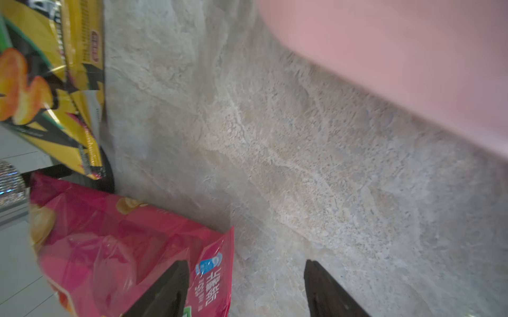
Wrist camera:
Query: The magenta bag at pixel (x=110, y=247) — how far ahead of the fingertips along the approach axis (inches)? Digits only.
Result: 2.0
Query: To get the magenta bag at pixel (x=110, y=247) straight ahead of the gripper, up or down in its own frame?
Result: down
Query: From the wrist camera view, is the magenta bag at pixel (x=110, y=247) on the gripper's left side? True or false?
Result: True.
